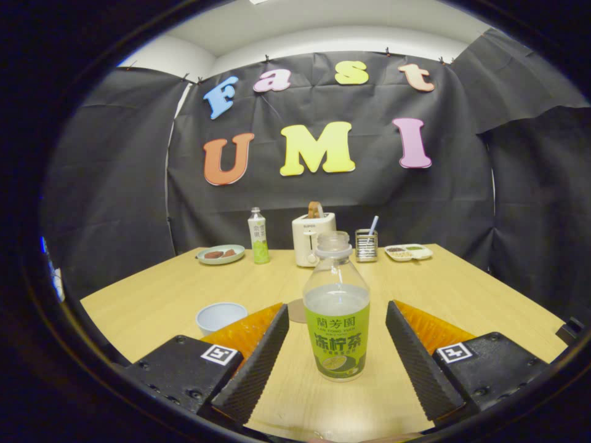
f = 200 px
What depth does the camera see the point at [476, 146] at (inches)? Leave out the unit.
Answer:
24
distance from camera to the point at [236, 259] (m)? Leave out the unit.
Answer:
0.70
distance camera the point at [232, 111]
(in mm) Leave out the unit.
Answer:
945
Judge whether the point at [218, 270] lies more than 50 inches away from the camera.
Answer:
No.
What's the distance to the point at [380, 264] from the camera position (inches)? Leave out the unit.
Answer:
21
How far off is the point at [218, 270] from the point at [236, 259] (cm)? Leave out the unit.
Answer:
12
